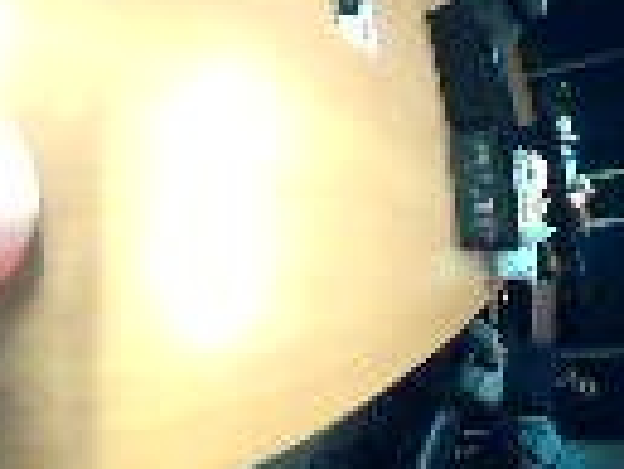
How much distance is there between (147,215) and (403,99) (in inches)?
26.37

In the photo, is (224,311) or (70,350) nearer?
(70,350)

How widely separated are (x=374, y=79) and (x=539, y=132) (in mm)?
1014

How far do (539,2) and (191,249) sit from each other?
237.4cm

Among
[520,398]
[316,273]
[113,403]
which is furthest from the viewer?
[520,398]

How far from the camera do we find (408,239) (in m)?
0.725

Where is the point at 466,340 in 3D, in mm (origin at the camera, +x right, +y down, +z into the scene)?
(914, 627, 2057)

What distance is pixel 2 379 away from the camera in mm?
185

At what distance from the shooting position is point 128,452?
258mm

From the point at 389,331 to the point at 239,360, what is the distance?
35.2cm

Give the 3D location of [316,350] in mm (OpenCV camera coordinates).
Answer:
(9, 151, 469)

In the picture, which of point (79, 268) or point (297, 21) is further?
point (297, 21)

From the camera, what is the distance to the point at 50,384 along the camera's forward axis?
0.213 metres

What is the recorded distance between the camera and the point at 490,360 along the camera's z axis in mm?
1973

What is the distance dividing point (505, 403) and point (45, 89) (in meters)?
2.694

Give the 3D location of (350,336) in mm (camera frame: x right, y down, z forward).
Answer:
(60, 150, 536)

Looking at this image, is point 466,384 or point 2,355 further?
point 466,384

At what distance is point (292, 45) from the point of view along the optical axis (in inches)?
18.21

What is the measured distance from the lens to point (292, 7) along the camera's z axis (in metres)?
0.469

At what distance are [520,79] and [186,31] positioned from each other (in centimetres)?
385.1

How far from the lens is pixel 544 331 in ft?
9.975

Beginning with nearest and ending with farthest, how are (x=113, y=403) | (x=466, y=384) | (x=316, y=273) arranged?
(x=113, y=403)
(x=316, y=273)
(x=466, y=384)

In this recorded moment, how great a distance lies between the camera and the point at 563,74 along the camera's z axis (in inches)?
146.24
